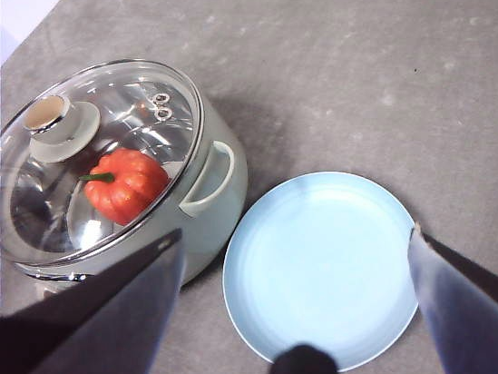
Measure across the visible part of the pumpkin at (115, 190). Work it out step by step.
True size: about 7.3 cm
Endpoints: (97, 209), (150, 157)
Size in pixels = sqrt((150 - 97)^2 + (209 - 157)^2) = 74 px
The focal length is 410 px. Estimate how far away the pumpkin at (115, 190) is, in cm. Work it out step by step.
Distance = focal length * true size / size in pixels = 410 * 7.3 / 74 = 40.4 cm
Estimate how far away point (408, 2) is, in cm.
59.6
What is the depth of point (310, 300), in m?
0.40
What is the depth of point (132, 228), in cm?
33.9
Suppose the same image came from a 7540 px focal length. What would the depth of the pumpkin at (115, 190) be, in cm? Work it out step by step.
Distance = focal length * true size / size in pixels = 7540 * 7.3 / 74 = 743.8 cm
